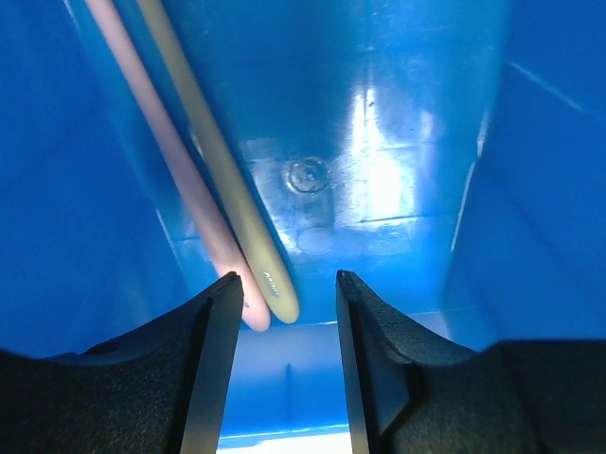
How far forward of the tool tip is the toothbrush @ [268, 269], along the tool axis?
Approx. 9 mm
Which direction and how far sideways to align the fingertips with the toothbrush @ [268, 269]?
Left: 9 mm
